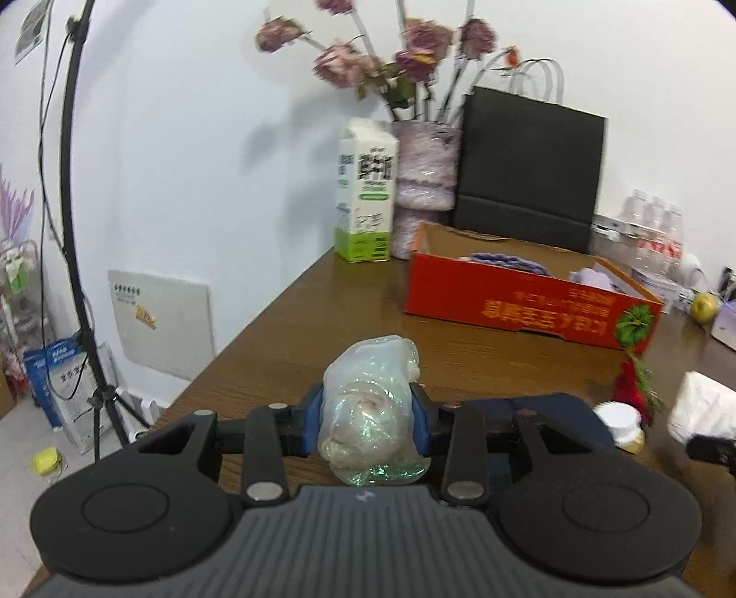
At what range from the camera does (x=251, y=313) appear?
83.3 cm

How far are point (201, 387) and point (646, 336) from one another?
1.580 feet

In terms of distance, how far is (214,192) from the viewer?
28.66 inches

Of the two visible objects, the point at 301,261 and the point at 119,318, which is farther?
the point at 119,318

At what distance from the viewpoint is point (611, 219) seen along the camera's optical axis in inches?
19.73

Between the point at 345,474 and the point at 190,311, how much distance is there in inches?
34.28

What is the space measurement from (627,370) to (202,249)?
0.87m

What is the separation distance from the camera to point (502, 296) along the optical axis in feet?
1.14

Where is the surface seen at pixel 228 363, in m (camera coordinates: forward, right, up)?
(0.265, -0.114, -0.047)

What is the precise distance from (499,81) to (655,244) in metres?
0.47

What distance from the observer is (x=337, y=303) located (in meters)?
0.40

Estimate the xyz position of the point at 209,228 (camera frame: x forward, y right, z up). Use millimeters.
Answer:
(765, -384, 191)

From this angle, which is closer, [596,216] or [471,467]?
[471,467]

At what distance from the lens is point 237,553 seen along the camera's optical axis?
0.133 ft

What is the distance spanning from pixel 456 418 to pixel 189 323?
93.6cm

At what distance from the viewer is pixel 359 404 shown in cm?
12.9

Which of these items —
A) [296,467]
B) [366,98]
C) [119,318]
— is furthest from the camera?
[119,318]

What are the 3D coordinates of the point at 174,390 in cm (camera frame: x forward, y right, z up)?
(100.5, -64.7, -28.3)

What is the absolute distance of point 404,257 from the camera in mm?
581

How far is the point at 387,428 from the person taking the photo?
0.408 ft

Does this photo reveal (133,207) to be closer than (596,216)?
No

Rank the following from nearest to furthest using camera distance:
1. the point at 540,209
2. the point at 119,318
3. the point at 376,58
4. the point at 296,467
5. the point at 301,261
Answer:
the point at 296,467 → the point at 376,58 → the point at 540,209 → the point at 301,261 → the point at 119,318

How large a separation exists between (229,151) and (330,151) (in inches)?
9.55
